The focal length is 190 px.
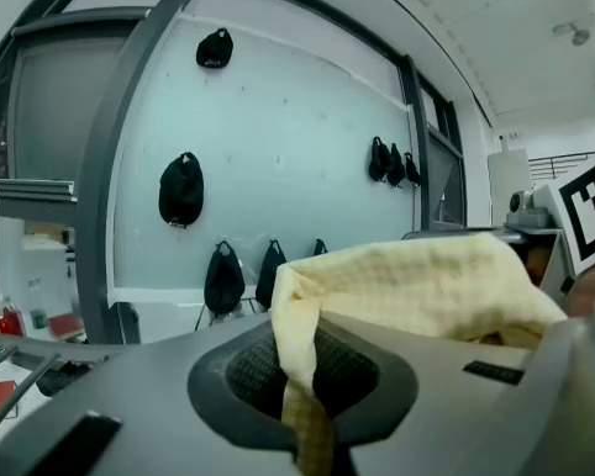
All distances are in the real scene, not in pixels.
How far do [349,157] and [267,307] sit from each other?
81.0 cm

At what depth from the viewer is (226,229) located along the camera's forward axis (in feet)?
2.137

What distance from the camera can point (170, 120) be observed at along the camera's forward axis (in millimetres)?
515

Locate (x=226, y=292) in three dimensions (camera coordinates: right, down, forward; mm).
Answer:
(-244, 194, 621)

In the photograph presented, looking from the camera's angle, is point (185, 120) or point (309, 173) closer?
point (185, 120)

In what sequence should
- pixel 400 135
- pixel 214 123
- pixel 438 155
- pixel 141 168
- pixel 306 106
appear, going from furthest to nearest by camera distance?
pixel 438 155 > pixel 400 135 > pixel 306 106 > pixel 214 123 > pixel 141 168

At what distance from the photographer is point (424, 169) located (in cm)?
110.8

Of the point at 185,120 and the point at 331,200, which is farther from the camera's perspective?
the point at 331,200

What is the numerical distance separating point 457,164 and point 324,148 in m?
1.756

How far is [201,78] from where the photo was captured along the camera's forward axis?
53.6 centimetres

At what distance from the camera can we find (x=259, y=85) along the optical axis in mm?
642

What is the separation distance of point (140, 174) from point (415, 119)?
66.97 inches

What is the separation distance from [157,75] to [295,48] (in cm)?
70.0

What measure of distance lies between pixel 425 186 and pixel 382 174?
439 millimetres

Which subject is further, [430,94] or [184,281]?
[430,94]

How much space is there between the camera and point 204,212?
611 millimetres

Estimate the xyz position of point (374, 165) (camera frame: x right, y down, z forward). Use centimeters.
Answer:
(42.3, -38.7, 92.8)

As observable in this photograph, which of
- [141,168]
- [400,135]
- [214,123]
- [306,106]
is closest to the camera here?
[141,168]

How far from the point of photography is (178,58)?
18.74 inches

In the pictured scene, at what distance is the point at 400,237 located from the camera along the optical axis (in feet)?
3.673

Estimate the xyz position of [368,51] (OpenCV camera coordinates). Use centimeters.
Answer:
(56.0, -141.8, 97.5)

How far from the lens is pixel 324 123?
2.620 ft

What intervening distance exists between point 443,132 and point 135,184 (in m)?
2.660
